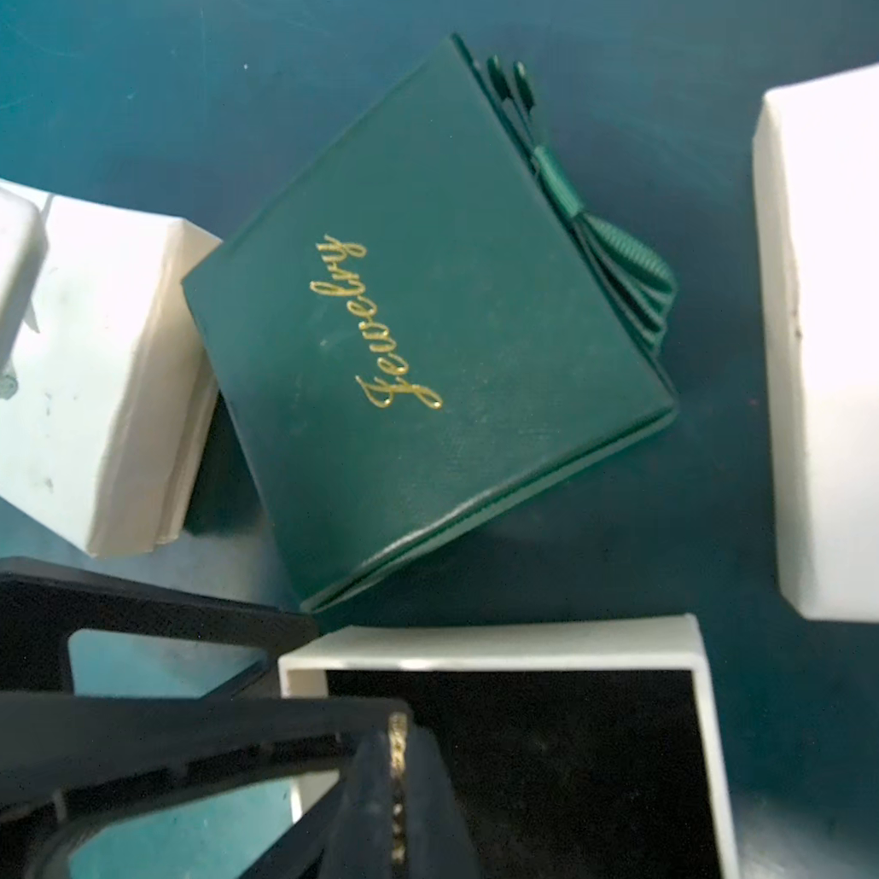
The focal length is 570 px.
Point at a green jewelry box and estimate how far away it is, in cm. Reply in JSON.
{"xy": [427, 313], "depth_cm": 11.7}
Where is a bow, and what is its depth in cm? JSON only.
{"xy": [632, 270], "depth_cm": 10.4}
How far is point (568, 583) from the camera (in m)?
0.134
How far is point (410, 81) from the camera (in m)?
0.123
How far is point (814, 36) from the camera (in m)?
0.119
